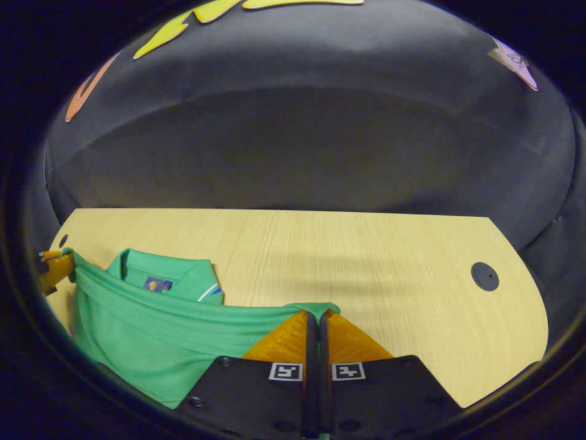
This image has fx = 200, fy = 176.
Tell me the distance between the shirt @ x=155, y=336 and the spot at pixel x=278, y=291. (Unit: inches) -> Approx. 5.3 inches
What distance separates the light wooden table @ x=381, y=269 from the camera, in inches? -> Approx. 7.1 inches
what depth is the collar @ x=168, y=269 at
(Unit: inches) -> Approx. 7.0 inches
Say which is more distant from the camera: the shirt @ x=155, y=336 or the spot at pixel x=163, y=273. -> The spot at pixel x=163, y=273
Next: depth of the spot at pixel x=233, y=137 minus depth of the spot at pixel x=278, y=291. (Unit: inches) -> Approx. 1.6 inches
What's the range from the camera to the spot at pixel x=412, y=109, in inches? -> Approx. 6.3 inches
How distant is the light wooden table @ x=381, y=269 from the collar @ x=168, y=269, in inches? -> Approx. 8.8 inches
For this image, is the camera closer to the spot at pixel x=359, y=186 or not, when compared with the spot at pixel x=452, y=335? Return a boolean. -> False
